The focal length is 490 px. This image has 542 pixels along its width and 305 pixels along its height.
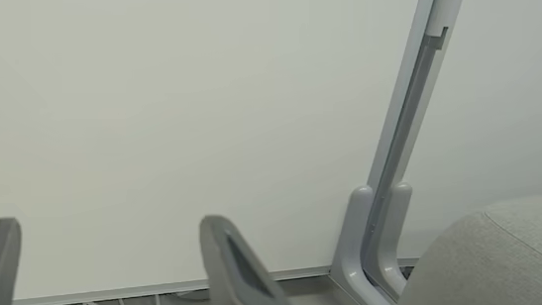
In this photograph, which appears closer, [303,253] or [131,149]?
[131,149]

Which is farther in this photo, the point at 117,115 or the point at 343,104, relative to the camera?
the point at 343,104

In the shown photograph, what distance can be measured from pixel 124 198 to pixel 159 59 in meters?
0.213

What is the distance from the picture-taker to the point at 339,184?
888 millimetres

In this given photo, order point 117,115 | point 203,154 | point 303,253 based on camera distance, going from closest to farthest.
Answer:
1. point 117,115
2. point 203,154
3. point 303,253

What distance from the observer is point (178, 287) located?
82.1 centimetres

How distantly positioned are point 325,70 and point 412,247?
1.444 ft

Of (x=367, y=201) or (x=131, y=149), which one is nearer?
(x=131, y=149)

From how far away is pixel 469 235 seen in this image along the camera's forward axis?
655 mm

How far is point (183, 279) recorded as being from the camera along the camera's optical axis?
0.819 m

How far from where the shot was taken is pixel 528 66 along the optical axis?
96.4 centimetres

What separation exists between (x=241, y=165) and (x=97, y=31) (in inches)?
12.03

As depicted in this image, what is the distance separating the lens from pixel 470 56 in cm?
89.9

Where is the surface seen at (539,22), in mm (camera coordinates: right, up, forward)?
(415, 205, 932)

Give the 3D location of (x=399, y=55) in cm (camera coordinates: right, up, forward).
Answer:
(18.7, 14.5, 83.6)

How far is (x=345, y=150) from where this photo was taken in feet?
2.838

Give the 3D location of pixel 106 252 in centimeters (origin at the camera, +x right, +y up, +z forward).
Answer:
(-25.3, -15.7, 73.1)

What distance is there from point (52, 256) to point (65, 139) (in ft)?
0.653

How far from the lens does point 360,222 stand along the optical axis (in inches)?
36.88

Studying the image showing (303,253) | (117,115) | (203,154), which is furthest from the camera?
(303,253)

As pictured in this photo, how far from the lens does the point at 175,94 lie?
68.8 cm

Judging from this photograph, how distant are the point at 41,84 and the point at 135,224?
26.5 centimetres

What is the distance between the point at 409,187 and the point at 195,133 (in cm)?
42.6
